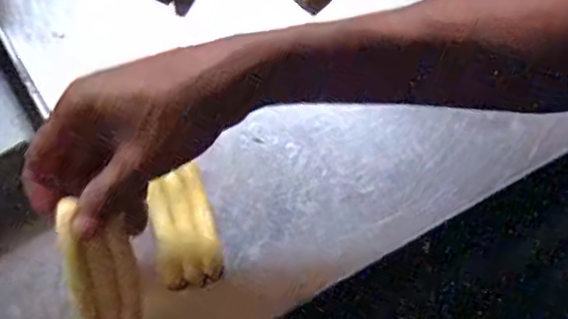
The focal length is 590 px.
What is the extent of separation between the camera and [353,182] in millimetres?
461

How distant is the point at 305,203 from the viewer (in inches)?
18.05

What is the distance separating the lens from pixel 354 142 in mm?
465

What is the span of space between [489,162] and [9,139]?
15.21 inches

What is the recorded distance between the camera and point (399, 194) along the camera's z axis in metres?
0.463

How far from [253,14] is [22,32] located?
0.669ft

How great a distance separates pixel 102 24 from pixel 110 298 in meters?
0.262

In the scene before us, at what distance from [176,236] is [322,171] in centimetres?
12.3

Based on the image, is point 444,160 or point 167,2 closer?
point 444,160

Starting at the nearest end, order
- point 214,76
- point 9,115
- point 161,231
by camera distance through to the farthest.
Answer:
point 214,76 < point 161,231 < point 9,115

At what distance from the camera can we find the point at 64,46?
517mm

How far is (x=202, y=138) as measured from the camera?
1.094ft

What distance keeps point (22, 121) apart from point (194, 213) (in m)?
0.172

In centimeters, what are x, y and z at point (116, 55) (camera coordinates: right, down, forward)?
(-14.6, -9.1, 51.5)

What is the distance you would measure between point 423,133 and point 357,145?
2.09 inches

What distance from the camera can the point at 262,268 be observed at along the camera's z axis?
441 mm

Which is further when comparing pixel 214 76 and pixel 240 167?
pixel 240 167

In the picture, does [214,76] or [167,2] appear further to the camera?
[167,2]

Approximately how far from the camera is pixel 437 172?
46.7 cm

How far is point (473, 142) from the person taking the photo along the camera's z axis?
0.464 metres

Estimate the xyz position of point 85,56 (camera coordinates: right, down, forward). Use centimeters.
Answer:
(-17.3, -9.0, 51.4)

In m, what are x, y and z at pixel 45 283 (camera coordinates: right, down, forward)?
(-0.174, 0.090, 0.430)

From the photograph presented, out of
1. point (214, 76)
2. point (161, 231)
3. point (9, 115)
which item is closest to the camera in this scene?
point (214, 76)
